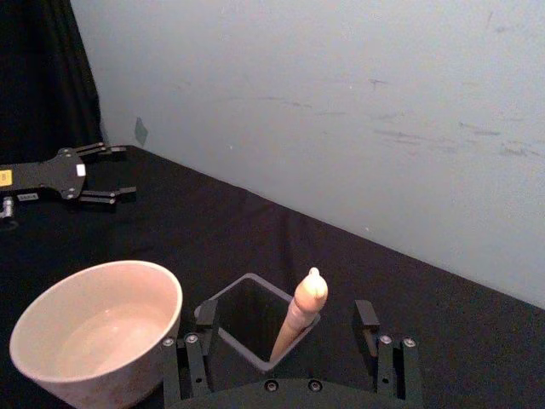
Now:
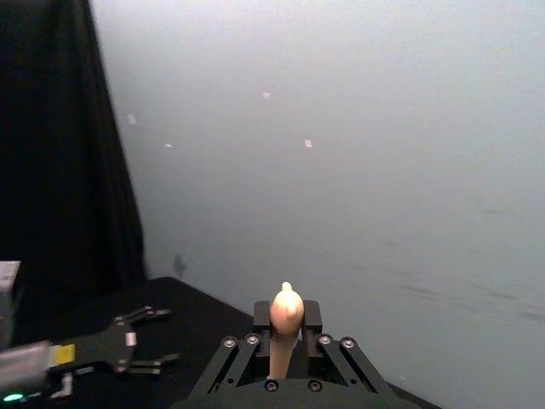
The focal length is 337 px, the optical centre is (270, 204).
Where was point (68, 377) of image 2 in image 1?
[8, 200]
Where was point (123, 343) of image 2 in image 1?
[71, 174]
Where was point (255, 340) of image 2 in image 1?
on the gripper
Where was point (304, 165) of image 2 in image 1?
out of view
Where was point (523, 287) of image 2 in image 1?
[512, 121]
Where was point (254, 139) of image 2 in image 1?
out of view
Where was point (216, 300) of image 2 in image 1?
[181, 165]
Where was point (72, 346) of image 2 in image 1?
[10, 171]
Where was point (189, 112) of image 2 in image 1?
out of view
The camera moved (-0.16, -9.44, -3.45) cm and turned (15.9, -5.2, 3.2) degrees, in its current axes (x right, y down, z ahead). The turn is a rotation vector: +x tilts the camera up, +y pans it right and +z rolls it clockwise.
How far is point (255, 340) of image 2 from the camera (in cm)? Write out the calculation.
Match in image 1: it moves with the camera, so can't triangulate
Depth ≈ 13.5 cm
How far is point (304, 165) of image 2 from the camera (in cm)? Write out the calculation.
Match in image 1: out of view, so can't triangulate
Depth ≈ 52.8 cm
